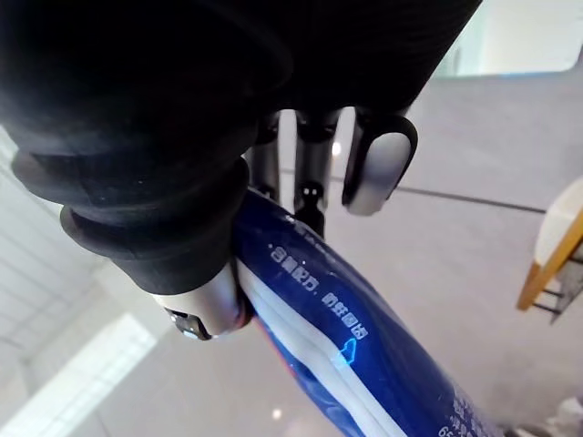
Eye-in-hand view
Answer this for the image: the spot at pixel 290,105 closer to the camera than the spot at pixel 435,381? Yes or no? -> Yes.
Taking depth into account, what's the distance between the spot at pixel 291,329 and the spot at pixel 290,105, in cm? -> They're about 7.4 cm apart.
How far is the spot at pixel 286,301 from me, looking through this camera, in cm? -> I'd say 9.7 cm.
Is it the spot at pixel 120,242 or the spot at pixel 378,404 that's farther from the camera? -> The farther one is the spot at pixel 378,404.
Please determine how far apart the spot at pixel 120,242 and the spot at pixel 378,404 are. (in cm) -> Somewhere around 9.8 cm.
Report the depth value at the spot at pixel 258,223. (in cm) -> It's about 9.9 cm away.
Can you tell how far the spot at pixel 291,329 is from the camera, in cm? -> Approximately 9.9 cm.
